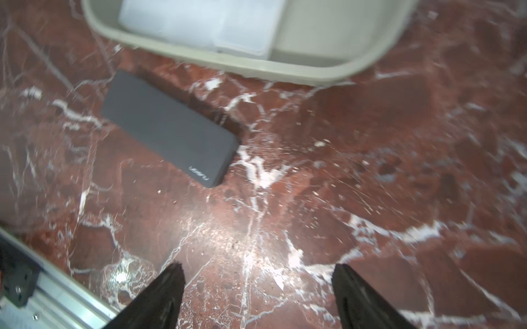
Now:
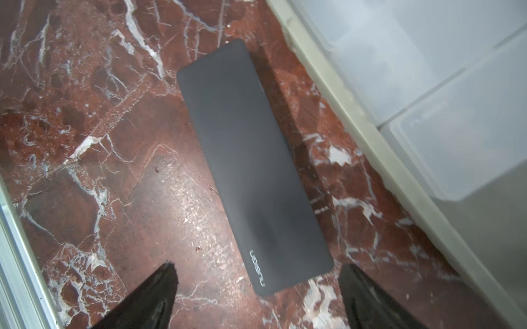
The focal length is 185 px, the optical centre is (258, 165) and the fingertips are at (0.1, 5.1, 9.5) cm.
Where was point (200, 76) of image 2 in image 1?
[111, 103]
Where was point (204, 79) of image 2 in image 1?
[114, 102]
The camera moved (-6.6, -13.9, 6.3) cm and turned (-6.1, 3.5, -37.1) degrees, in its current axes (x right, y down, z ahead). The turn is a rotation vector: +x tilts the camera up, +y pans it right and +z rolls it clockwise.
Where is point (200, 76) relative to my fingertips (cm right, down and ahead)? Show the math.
In image 1: (111, 103)
Lens distortion: small
Corrected for the turn = (111, 103) rotated by (6.1, -3.5, 37.1) degrees = (164, -13)
Shift in y = -13 - 76 = -89 px
Pixels from centre = -13 - 165 = -178 px
Depth = (focal length * move down - pixels from centre * move ahead) / shift = (185 * (-13.9) - (-178) * 6.3) / (-89) = (-2571.5 - (-1121.4)) / (-89) = -1450.1 / (-89) = 16.3 cm
Right of the camera ~ -5.1 cm
Down from the camera ~ -7.3 cm
From the fingertips = (right, down, depth) - fingertips = (-5.1, -7.3, 16.3) - (0.1, 5.1, 9.5) = (-5.2, -12.4, 6.8) cm
Would the fingertips close on that exact spot? no
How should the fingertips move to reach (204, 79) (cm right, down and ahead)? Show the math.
In image 1: (114, 102)
Lens distortion: small
Corrected for the turn = (114, 102) rotated by (6.1, -3.5, 37.1) degrees = (168, -11)
Shift in y = -11 - 79 = -90 px
Pixels from centre = -11 - 165 = -176 px
Depth = (focal length * move down - pixels from centre * move ahead) / shift = (185 * (-13.9) - (-176) * 6.3) / (-90) = (-2571.5 - (-1108.8)) / (-90) = -1462.7 / (-90) = 16.3 cm
Right of the camera ~ -4.7 cm
Down from the camera ~ -7.0 cm
From the fingertips = (right, down, depth) - fingertips = (-4.7, -7.0, 16.3) - (0.1, 5.1, 9.5) = (-4.8, -12.1, 6.8) cm
Would the fingertips close on that exact spot? no
